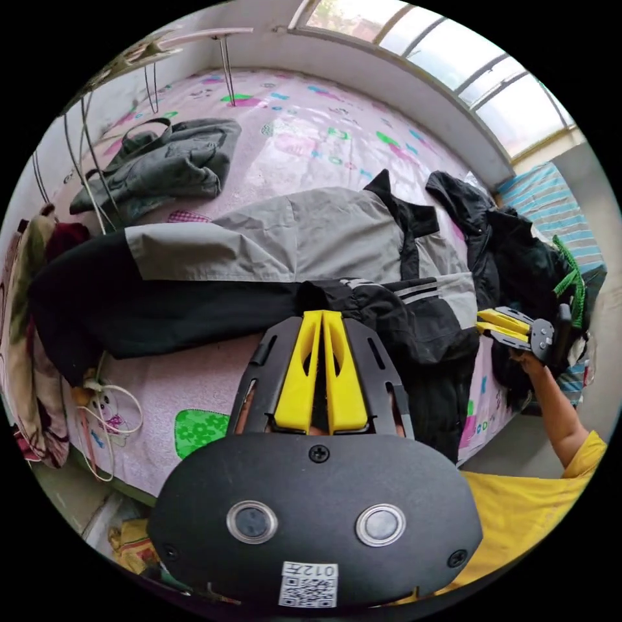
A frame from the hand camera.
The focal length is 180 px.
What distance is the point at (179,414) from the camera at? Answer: 8.8 in
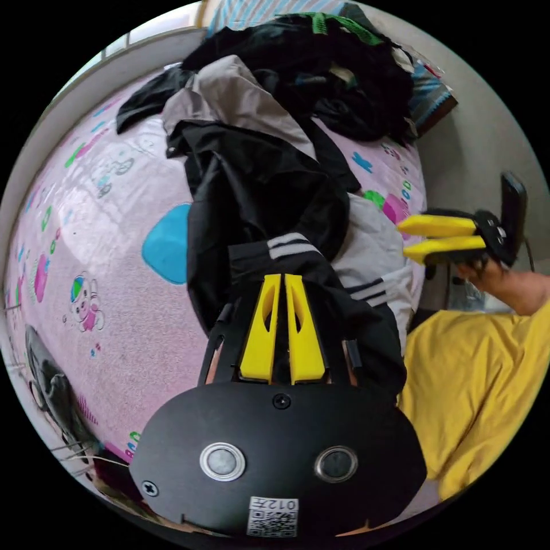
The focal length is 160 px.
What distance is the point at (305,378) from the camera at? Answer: 2.4 in
